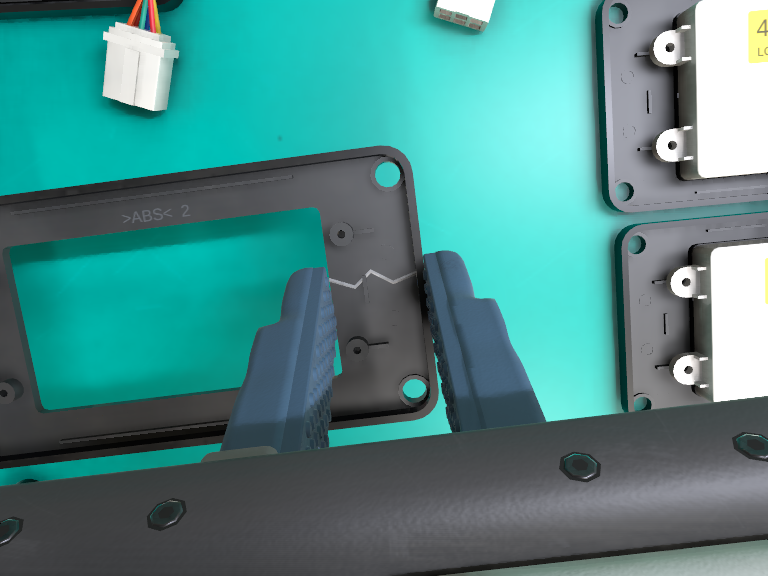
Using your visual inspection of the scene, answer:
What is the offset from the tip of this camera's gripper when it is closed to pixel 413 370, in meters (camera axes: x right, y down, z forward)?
(0.010, 0.023, 0.003)

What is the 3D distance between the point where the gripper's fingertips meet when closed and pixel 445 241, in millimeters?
63

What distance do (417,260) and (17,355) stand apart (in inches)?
4.73

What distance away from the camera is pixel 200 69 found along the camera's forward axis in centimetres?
21.1

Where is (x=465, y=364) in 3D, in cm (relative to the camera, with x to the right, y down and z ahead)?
(1.6, 1.5, 11.0)

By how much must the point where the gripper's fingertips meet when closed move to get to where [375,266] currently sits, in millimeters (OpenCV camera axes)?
(-1, -7, -1)

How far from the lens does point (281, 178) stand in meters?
0.159

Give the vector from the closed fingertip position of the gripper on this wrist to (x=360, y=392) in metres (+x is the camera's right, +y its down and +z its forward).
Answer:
(-0.005, 0.030, 0.005)

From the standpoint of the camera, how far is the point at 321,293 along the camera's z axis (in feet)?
0.478

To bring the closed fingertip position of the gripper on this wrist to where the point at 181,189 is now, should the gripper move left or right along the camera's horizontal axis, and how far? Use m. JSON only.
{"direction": "left", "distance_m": 0.055}

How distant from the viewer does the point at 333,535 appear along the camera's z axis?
65mm

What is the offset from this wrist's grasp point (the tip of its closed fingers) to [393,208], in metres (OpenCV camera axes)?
(0.004, -0.023, -0.003)

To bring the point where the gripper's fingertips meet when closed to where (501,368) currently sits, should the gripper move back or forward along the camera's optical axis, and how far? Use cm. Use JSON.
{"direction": "back", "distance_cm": 5.6}

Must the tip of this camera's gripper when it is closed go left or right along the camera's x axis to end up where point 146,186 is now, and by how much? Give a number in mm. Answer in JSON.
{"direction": "left", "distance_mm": 65}

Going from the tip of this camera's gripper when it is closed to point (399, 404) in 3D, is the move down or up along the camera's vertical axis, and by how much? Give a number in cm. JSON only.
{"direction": "down", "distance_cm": 3.4}

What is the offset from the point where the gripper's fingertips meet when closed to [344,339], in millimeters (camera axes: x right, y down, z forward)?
(-10, 14, 3)

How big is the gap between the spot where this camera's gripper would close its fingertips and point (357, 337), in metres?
0.015

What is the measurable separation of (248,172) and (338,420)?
75 millimetres

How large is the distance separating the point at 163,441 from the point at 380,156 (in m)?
0.103

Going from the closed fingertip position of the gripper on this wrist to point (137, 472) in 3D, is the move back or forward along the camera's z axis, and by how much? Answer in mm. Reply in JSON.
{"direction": "back", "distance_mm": 86}
